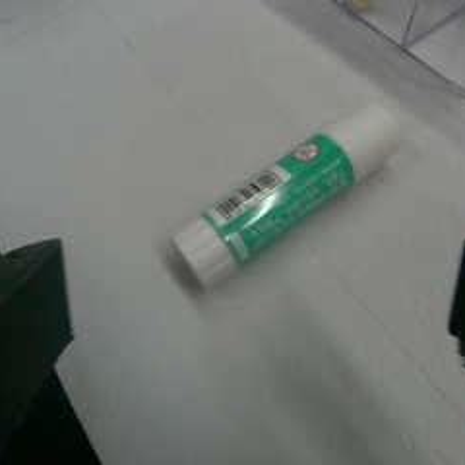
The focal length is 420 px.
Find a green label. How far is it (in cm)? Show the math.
Position in the image: (291, 188)
Edges: (223, 238), (342, 154)
Span in the image = √((342 - 223)² + (238 - 154)²) = 146 px
Real span ≈ 5.5 cm
Depth = focal length · real span / span in the image = 420 · 5.5 / 146 = 15.8 cm
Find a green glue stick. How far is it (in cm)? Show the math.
Position in the image: (225, 237)
Edges: (189, 263), (392, 117)
Span in the image = √((392 - 189)² + (263 - 117)²) = 250 px
Real span ≈ 9.6 cm
Depth = focal length · real span / span in the image = 420 · 9.6 / 250 = 16.1 cm
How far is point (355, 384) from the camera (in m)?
0.147
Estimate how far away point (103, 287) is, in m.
0.174
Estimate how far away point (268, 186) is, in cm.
15.5
